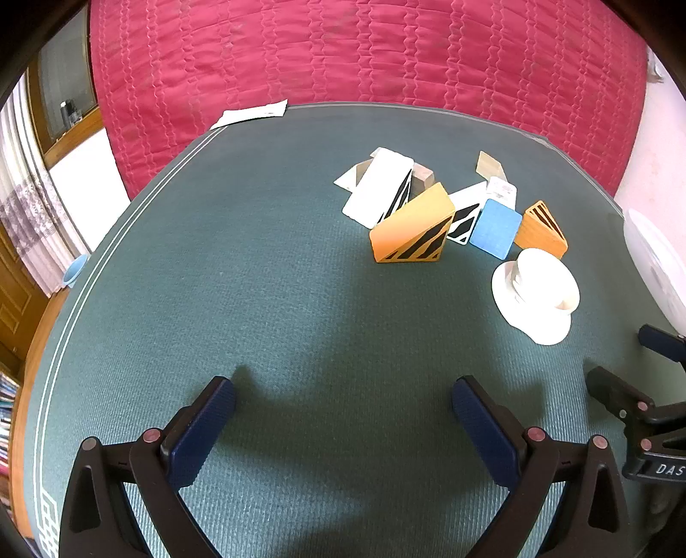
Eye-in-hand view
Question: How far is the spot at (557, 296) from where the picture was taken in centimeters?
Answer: Around 12.5 cm.

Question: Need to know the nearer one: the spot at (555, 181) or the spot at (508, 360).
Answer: The spot at (508, 360) is nearer the lens.

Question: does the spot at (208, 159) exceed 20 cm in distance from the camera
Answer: yep

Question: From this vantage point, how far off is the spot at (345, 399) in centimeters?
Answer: Close to 11.0 cm.

